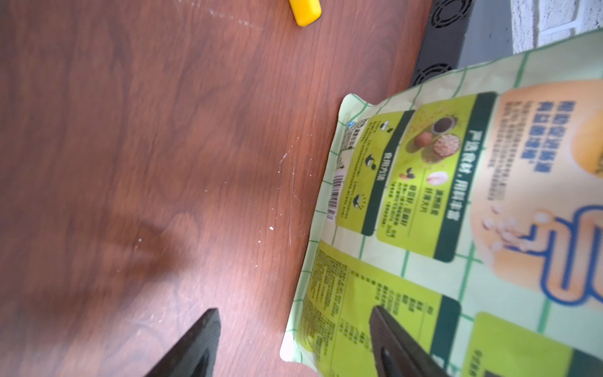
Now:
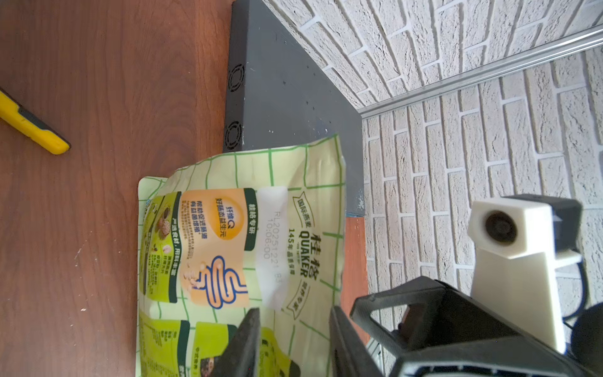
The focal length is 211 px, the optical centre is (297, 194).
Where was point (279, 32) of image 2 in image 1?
out of view
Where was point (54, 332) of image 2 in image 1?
[246, 242]
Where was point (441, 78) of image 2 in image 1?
out of view
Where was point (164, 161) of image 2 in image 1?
[365, 85]
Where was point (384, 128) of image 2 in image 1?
hidden
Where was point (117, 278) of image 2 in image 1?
[302, 206]
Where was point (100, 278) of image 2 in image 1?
[290, 198]
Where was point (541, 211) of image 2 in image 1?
out of view
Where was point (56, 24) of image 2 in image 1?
out of view
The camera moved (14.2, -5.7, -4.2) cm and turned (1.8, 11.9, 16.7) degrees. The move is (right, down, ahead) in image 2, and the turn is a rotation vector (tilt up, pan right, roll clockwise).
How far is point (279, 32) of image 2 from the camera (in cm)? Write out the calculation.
In image 1: out of view, so can't triangulate
Depth: about 34.7 cm
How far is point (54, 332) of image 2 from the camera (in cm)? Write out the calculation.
In image 1: (246, 242)
Lens distortion: small, but non-square pixels can throw off triangulation
Depth: about 16.5 cm
